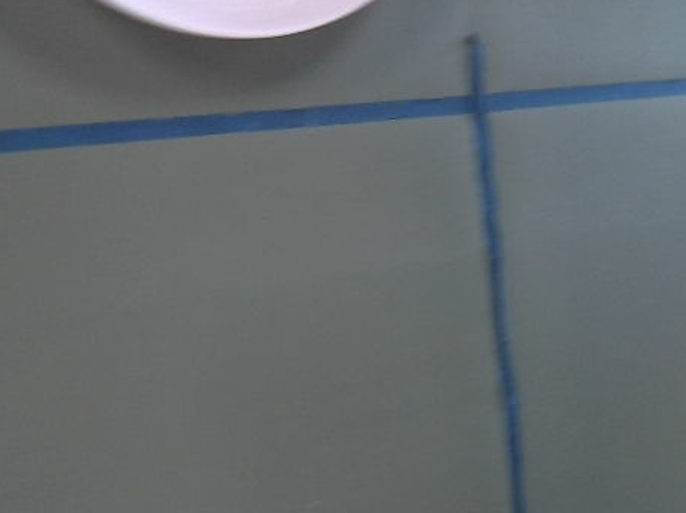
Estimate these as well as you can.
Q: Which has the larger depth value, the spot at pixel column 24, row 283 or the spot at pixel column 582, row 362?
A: the spot at pixel column 582, row 362
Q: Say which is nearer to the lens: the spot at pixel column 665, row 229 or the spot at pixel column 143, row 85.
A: the spot at pixel column 143, row 85
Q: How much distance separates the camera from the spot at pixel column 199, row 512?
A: roughly 33.4 centimeters
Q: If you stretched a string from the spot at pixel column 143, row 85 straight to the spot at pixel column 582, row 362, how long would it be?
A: roughly 27.9 centimeters
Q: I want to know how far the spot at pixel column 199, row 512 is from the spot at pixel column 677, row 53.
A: roughly 37.9 centimeters
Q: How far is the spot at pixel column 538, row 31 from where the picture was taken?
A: roughly 39.8 centimeters
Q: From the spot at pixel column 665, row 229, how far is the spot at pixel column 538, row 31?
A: roughly 14.2 centimeters
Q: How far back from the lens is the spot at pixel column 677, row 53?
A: roughly 42.9 centimeters
